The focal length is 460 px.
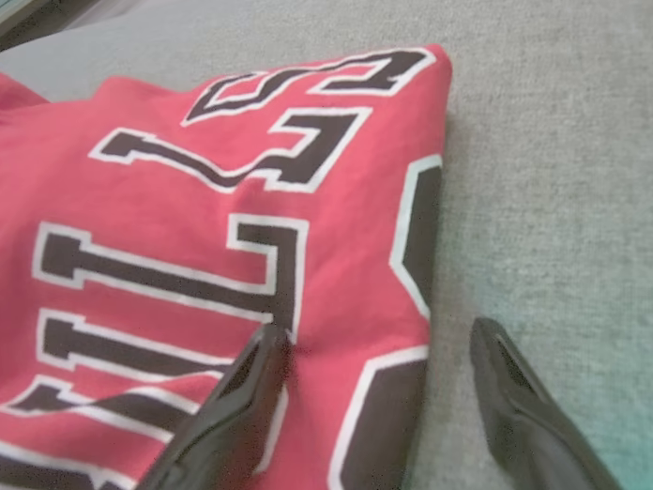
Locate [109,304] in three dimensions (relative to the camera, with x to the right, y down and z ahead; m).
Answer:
(-0.048, 0.013, 0.106)

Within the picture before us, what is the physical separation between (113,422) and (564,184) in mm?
111

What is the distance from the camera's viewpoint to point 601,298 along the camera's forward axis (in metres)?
0.087

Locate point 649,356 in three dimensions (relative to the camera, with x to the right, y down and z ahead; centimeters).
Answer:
(5.9, 2.0, 7.7)

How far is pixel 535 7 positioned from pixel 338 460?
0.166 metres

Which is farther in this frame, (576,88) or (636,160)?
(576,88)

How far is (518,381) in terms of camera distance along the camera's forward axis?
3.10 inches

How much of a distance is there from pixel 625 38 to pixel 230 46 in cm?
17.0

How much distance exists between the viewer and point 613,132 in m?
0.113

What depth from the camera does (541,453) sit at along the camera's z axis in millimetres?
66

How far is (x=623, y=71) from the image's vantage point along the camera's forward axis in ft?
0.413

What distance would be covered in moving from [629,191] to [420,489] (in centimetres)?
7.9

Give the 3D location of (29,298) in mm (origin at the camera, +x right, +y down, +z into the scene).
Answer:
(-66, 12, 108)

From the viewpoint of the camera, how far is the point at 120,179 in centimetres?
11.4

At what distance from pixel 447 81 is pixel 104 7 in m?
2.386

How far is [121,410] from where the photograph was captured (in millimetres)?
91

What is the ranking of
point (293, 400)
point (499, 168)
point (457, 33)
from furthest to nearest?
point (457, 33)
point (499, 168)
point (293, 400)

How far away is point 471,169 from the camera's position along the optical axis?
121 millimetres

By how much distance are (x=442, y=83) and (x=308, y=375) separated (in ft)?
0.262

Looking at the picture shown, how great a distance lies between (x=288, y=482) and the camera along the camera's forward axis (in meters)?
0.082

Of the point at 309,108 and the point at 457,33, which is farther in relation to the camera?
the point at 457,33

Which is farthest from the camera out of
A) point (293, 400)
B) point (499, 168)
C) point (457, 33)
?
point (457, 33)

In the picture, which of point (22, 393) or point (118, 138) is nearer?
point (22, 393)
